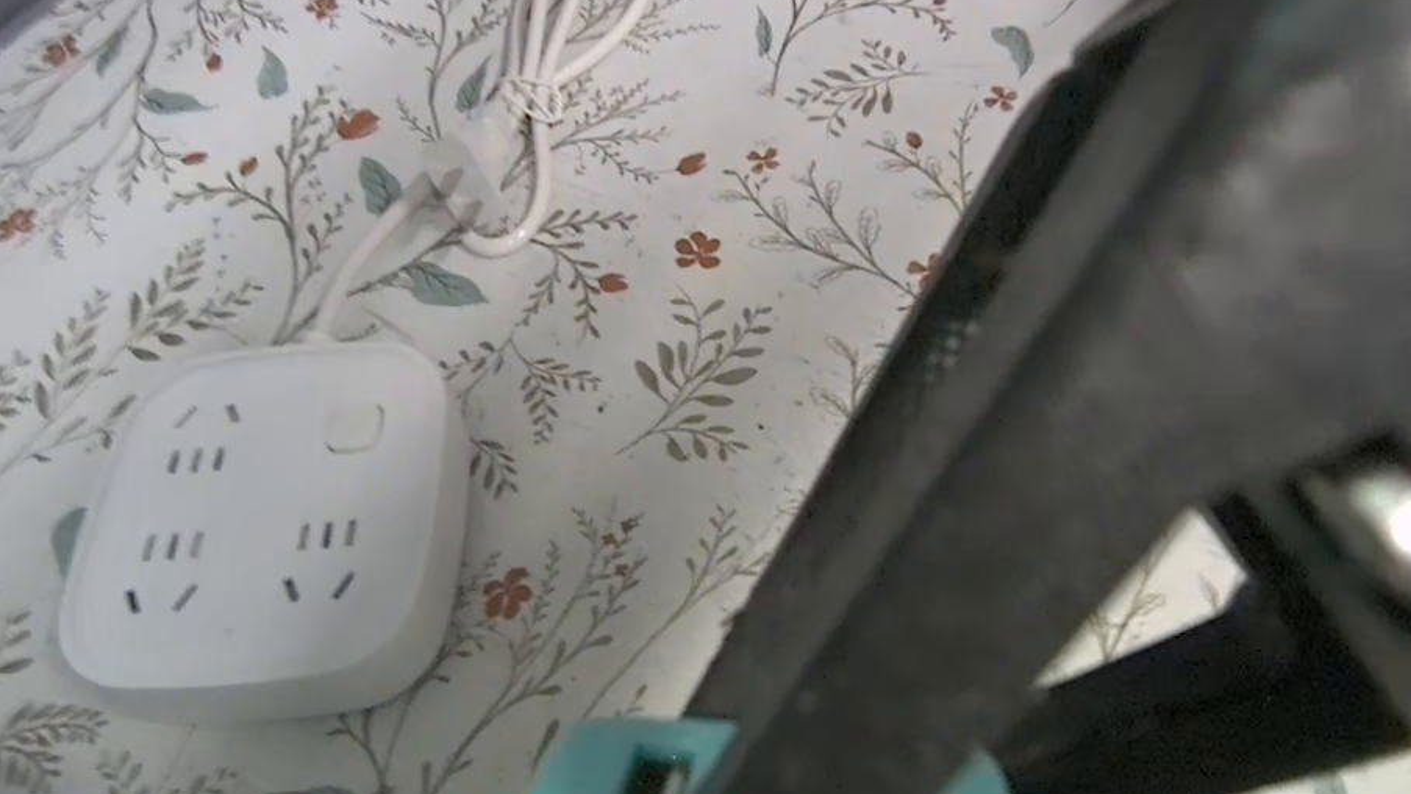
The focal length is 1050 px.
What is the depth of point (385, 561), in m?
0.28
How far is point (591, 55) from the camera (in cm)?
41.6
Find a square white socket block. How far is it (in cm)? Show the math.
Pixel: (264, 557)
Edge pixels: (78, 541), (464, 526)
Apparent size = √((464 - 78)² + (541 - 526)²) = 386 px
Physical size ≈ 10.5 cm
Depth = focal length × physical size / apparent size = 1050 × 10.5 / 386 = 28.6 cm
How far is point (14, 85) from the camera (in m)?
0.43
